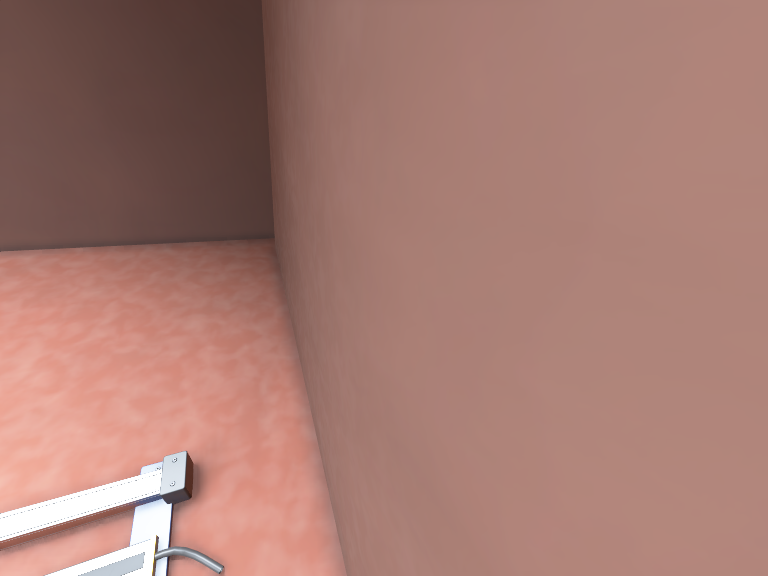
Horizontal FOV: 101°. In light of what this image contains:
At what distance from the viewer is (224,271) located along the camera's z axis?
43.42 inches

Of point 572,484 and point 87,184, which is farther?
point 87,184

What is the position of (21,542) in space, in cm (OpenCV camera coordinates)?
(-59.6, 41.8, 52.1)

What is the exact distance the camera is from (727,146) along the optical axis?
68 millimetres

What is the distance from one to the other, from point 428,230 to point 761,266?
0.434 ft

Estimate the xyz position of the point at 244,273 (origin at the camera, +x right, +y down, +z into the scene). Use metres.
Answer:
(-0.490, -0.051, 1.113)

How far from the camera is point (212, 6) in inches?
31.81

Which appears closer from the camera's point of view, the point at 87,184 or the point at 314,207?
the point at 314,207

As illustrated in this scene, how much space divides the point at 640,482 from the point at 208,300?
3.592 ft

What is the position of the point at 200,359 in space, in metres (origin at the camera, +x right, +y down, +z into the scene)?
(-0.484, 0.188, 0.835)

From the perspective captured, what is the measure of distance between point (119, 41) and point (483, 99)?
3.614ft

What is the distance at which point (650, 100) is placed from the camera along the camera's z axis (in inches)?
3.13

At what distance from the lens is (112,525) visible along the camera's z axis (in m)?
0.563

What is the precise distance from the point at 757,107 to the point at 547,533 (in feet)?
0.486

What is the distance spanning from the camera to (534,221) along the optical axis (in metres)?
0.115

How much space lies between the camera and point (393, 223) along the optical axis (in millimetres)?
226

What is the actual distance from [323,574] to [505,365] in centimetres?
65.8

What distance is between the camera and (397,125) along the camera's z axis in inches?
8.03

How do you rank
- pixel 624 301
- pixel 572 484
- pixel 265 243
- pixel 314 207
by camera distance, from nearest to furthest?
pixel 624 301 → pixel 572 484 → pixel 314 207 → pixel 265 243

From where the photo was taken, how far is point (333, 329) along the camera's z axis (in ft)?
1.460

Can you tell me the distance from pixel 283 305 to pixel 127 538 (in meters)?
0.623

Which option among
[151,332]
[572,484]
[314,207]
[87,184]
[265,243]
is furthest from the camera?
[265,243]

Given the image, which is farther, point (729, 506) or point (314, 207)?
point (314, 207)
